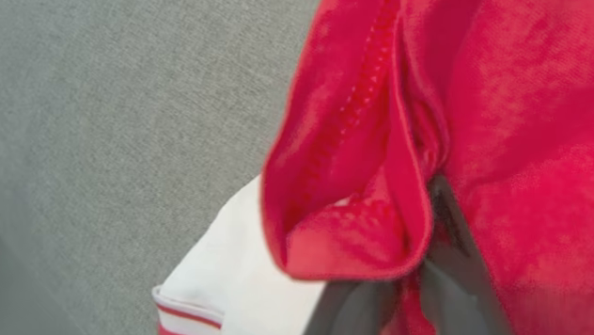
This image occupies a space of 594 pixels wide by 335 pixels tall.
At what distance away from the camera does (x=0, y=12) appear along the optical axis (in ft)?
1.11

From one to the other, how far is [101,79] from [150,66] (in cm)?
3.7

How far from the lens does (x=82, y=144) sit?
263mm

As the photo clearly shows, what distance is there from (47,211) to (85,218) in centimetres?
3.5

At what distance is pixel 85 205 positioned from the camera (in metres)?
0.26

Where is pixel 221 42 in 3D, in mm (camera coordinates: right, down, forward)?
(-34, -57, 219)

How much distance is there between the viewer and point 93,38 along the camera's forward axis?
0.896ft

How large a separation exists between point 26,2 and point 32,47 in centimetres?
3.7

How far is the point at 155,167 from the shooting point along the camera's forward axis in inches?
9.03

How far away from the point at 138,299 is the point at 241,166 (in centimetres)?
8.2

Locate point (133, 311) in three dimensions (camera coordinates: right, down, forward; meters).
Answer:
(-0.072, 0.065, 0.230)

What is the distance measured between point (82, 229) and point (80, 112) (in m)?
0.06

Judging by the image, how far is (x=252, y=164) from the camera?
197 millimetres

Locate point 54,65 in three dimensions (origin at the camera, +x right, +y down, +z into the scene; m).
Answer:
(-0.136, -0.059, 0.289)

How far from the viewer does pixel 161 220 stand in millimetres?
223

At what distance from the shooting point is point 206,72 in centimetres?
22.1

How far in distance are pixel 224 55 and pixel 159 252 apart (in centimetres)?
9.3

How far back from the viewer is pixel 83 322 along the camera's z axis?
0.26 metres
